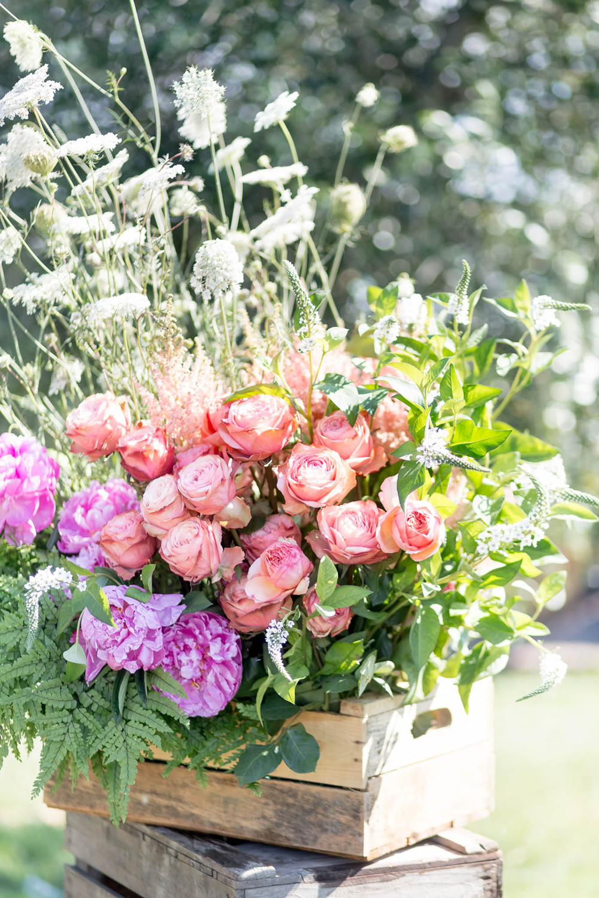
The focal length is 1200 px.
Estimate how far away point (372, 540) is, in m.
1.21
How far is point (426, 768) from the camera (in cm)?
136.1
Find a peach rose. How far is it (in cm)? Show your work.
Pixel: (408, 524)
Opposite edges: (381, 488), (433, 554)
Span in the image = sqrt((433 - 381)^2 + (554 - 488)^2) = 84 px
Physical span: about 8.3 cm
Distance = focal length * physical span / span in the image = 1200 * 8.3 / 84 = 118.6 cm
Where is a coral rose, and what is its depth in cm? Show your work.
Pixel: (256, 425)
Opposite edges: (219, 434), (296, 418)
Span in the image = sqrt((296 - 219)^2 + (434 - 418)^2) = 79 px
Physical span: about 8.0 cm
Distance = focal length * physical span / span in the image = 1200 * 8.0 / 79 = 121.5 cm
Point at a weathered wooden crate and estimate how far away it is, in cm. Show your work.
Pixel: (343, 786)
Opposite edges: (52, 804), (490, 758)
Span in the image = sqrt((490 - 52)^2 + (804 - 758)^2) = 440 px
Physical span: about 48.6 cm
Distance = focal length * physical span / span in the image = 1200 * 48.6 / 440 = 132.5 cm
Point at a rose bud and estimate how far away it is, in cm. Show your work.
Pixel: (313, 479)
Opposite edges: (278, 488), (350, 469)
Span in the image = sqrt((350 - 278)^2 + (488 - 469)^2) = 74 px
Physical span: about 7.5 cm
Distance = focal length * physical span / span in the image = 1200 * 7.5 / 74 = 121.6 cm
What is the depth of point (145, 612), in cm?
121.2
